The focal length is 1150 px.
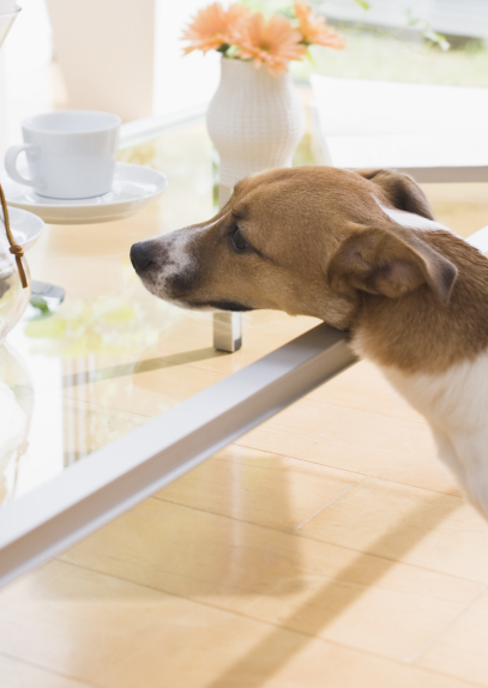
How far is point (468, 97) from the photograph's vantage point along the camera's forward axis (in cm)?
168

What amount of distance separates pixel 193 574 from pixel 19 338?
373 mm

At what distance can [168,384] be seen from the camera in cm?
96

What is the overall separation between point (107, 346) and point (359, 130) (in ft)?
2.08

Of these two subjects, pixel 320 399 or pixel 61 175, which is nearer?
pixel 61 175

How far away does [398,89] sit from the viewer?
1736 millimetres

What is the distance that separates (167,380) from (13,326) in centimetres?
16

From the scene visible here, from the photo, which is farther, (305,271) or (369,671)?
(369,671)

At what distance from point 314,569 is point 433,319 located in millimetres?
478

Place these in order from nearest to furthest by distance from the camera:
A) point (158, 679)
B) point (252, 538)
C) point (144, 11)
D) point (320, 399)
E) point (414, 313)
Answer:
point (414, 313) < point (158, 679) < point (252, 538) < point (320, 399) < point (144, 11)

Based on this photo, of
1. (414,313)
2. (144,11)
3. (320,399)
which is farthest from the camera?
(144,11)

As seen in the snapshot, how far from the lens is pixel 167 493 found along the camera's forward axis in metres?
1.42

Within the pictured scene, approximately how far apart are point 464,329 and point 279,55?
0.63m

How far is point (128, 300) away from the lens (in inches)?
46.0

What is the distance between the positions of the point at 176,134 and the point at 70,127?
14.4 inches

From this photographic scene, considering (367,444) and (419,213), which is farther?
(367,444)

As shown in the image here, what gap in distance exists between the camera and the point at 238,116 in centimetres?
145

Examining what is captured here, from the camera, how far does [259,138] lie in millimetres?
1451

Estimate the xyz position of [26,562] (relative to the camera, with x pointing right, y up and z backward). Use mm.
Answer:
(-132, -133, -703)

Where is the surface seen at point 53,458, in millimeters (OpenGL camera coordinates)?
(-134, -80, -812)

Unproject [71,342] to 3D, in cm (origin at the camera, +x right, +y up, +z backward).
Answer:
(-16, 0, -105)

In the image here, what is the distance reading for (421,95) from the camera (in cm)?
168

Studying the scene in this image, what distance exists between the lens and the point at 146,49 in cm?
305
